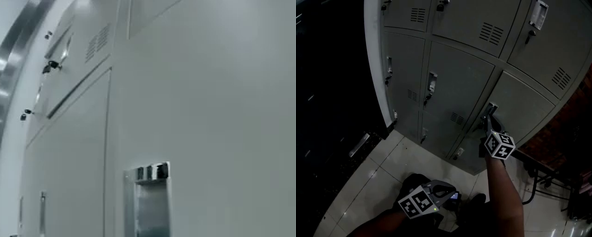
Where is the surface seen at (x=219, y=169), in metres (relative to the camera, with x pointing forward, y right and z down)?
(0.099, 0.046, 0.031)

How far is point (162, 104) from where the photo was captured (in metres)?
0.15

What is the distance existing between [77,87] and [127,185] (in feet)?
0.79

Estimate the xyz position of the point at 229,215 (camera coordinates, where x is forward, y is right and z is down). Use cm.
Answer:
(8.3, 4.9, 5.5)

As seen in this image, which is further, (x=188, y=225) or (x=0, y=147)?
(x=0, y=147)

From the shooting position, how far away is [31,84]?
28.39 inches

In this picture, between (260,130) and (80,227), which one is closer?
(260,130)

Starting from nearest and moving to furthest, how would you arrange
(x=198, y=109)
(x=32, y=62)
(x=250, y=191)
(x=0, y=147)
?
(x=250, y=191), (x=198, y=109), (x=0, y=147), (x=32, y=62)

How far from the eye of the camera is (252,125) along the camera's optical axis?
0.10m

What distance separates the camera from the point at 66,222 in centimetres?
20.9

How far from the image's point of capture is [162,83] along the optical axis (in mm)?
165

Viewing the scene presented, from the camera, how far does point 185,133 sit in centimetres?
12.9

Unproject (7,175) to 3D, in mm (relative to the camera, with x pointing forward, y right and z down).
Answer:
(522, -543, 185)

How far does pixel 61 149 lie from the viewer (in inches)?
11.36

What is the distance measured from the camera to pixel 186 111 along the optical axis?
0.447 ft

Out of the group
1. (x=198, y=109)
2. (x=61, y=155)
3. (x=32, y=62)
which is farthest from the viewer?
(x=32, y=62)

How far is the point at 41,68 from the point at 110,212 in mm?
855

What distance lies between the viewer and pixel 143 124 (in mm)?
161

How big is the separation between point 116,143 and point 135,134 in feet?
0.10

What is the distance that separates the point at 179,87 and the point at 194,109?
2.9 cm

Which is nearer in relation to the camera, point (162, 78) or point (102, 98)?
point (162, 78)

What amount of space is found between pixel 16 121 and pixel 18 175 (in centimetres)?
22.8

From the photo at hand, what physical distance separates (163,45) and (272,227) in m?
0.18
